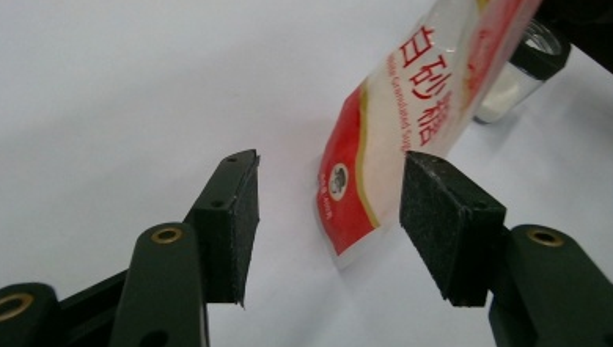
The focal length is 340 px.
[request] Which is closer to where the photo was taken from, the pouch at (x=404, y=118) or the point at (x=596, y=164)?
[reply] the pouch at (x=404, y=118)
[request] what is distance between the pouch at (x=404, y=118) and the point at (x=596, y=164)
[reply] 34.1 cm
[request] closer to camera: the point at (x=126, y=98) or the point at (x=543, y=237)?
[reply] the point at (x=543, y=237)
